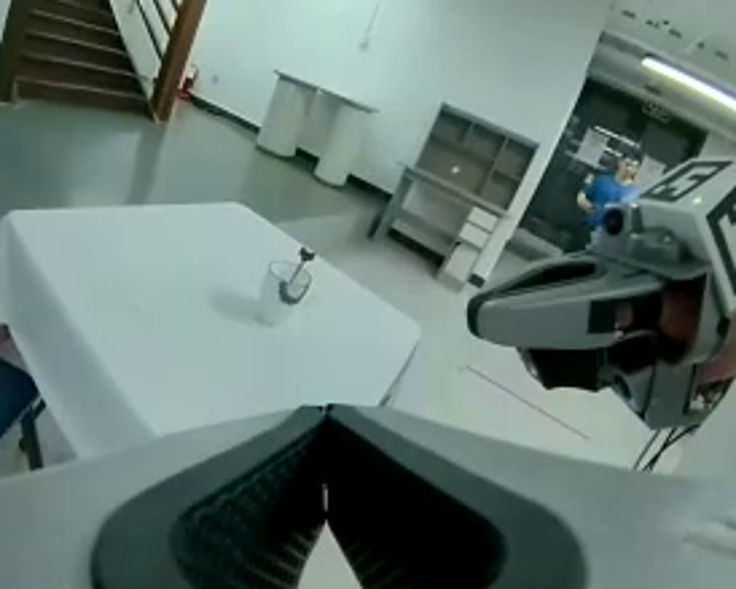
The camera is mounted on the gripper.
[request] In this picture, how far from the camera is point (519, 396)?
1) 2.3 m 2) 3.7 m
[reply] 1
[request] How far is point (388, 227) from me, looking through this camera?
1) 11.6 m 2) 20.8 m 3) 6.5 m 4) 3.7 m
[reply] 4
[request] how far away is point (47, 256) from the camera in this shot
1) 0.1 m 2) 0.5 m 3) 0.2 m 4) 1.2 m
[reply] 2
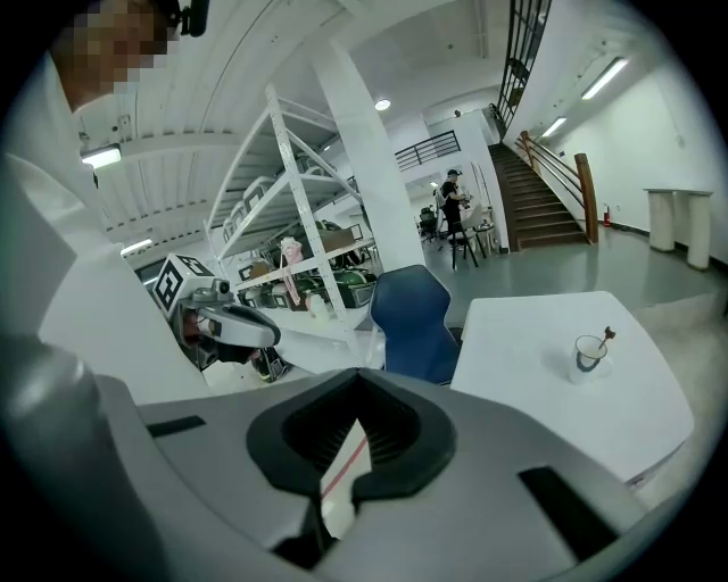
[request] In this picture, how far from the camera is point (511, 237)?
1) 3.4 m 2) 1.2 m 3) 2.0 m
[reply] 3
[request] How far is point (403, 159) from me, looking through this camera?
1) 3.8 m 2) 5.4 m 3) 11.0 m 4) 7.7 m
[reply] 2
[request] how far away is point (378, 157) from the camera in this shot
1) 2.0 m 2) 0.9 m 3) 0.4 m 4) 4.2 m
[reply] 2
